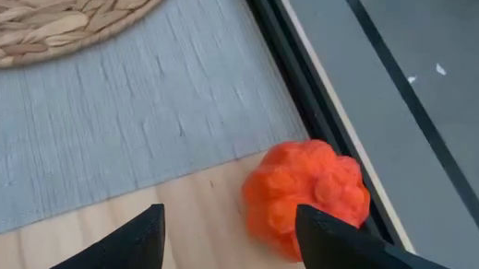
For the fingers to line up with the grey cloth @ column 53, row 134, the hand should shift 12.3 centimeters to the left.
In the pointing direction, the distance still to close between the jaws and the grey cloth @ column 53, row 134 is 11.7 centimeters.
